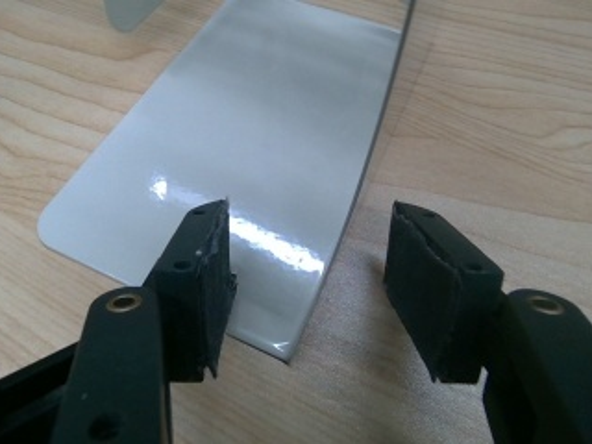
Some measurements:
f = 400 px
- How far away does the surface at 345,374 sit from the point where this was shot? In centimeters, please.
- 9.9 cm
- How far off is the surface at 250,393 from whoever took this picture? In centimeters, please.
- 9.6 cm
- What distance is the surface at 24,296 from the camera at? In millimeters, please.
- 106 mm
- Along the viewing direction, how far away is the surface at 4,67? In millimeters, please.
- 152 mm
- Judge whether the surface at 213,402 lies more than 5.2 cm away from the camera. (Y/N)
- Y
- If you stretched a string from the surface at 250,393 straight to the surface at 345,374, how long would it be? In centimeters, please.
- 2.3 cm
